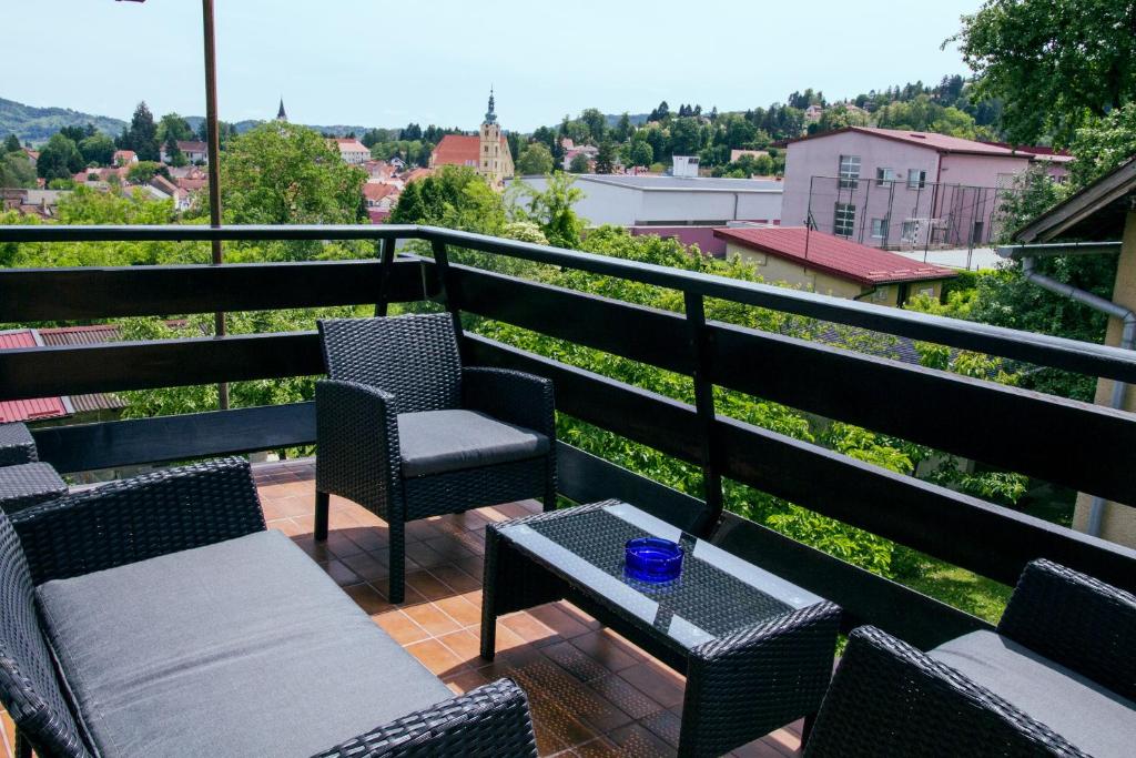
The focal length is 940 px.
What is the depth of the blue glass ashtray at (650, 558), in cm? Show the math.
Edge pixels: (623, 560), (683, 560)
Real span ≈ 13.9 cm
Span in pixels = 683 - 623 = 60 px
Depth = focal length × real span / span in pixels = 940 × 13.9 / 60 = 217.8 cm
